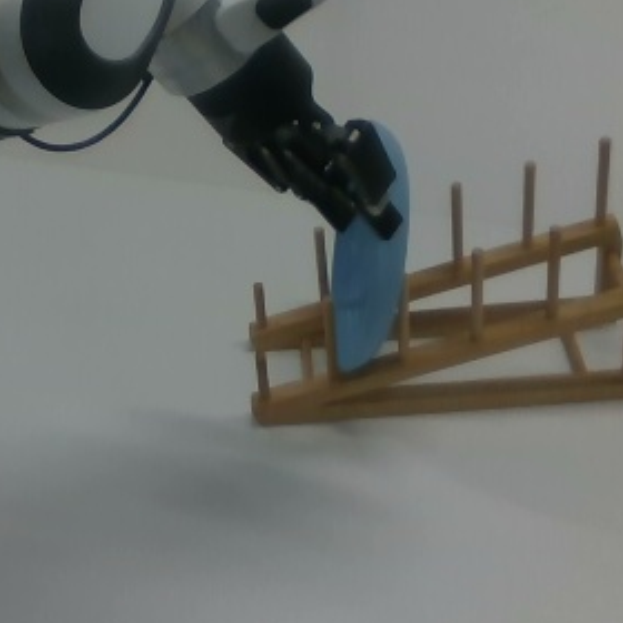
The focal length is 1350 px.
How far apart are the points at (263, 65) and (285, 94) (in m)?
0.026
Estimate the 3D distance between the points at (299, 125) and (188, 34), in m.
0.104
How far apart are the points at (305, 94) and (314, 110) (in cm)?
1.2
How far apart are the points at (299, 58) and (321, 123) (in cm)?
4.4
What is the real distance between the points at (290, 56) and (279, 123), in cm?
4.2
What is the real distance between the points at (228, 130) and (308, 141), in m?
0.052
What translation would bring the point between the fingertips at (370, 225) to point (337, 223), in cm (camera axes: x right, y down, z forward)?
-2.2, -0.2, 1.2
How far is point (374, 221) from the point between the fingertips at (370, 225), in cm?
3.5
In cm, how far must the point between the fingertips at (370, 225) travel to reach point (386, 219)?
4.0
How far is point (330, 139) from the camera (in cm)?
85.9
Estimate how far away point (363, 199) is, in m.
0.885
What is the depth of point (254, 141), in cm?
86.2
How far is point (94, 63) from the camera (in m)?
0.728
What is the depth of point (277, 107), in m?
0.847
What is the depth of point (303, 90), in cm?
85.5
